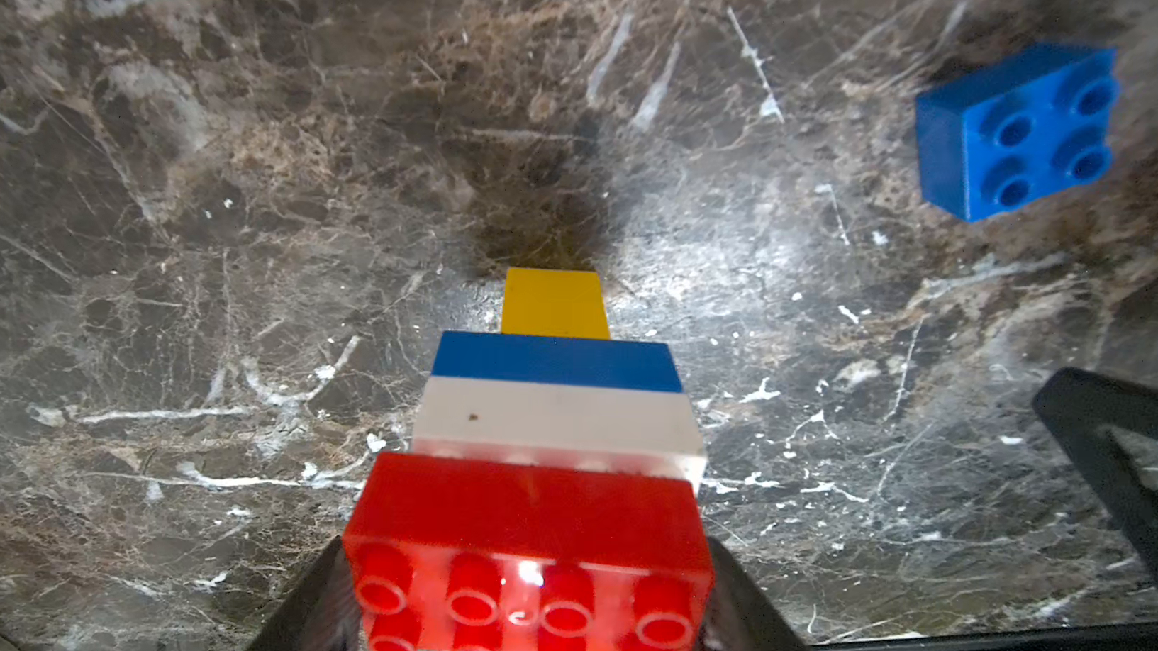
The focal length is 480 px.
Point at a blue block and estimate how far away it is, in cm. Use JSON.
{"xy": [1012, 127], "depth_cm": 12.0}
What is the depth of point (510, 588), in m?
0.082
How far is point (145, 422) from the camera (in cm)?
21.6
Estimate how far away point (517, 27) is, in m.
0.133
